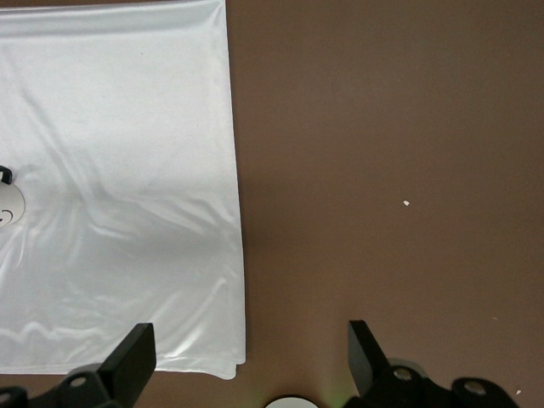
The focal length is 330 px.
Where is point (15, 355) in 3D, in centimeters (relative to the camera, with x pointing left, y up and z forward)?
(55.7, -32.4, 70.4)

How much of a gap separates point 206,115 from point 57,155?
11.44 inches

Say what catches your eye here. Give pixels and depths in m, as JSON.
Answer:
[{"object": "cloth", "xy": [119, 127], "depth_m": 0.586}]

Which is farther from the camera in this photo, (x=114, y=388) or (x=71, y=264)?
(x=71, y=264)

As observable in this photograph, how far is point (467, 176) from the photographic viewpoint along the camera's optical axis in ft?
1.899

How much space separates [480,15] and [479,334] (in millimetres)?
580

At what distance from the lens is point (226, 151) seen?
587 mm

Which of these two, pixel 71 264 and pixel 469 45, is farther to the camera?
pixel 71 264

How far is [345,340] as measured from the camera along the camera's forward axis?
0.666 m

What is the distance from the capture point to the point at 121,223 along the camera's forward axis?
2.059 feet

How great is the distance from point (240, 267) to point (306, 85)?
354 millimetres

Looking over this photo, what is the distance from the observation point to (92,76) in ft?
1.859

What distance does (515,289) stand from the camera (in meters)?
0.624

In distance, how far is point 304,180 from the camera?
1.950 ft

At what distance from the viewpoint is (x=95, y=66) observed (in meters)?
0.563

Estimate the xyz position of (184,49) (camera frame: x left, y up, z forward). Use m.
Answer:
(0.150, 0.262, 0.551)

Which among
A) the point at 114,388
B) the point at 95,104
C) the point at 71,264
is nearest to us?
the point at 114,388

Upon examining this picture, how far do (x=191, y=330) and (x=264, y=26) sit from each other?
0.589 m
